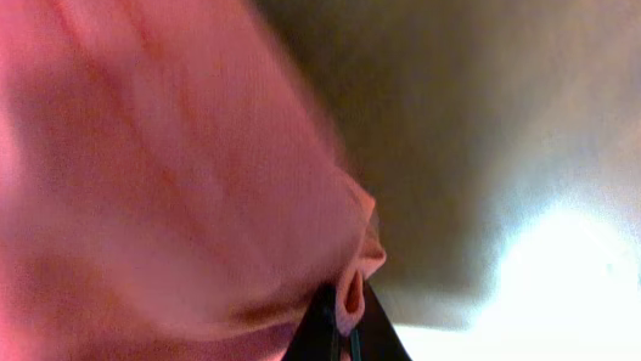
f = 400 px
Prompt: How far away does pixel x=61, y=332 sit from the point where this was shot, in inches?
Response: 4.7 in

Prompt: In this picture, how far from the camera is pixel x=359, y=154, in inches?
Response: 3.4 in

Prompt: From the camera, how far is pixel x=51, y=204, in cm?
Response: 10.6 cm

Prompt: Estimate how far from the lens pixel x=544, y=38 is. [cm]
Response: 7.1 cm

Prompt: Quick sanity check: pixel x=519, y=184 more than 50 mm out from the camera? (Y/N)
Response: Y

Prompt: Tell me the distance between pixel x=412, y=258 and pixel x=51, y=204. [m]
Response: 0.093 m

